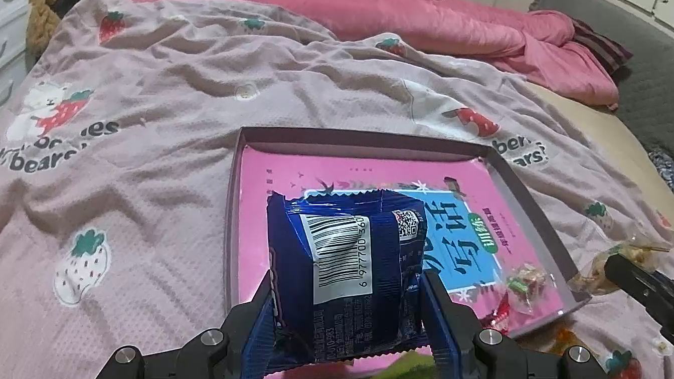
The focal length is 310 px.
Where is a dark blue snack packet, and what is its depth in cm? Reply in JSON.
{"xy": [346, 265], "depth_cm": 9.6}
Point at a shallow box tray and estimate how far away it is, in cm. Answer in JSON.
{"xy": [527, 202], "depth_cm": 31.6}
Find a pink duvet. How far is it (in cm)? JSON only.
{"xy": [386, 9], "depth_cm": 64.4}
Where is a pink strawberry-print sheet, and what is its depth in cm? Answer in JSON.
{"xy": [161, 95], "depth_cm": 30.2}
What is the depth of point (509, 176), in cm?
34.3
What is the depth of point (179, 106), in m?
0.30
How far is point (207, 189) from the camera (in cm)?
24.6
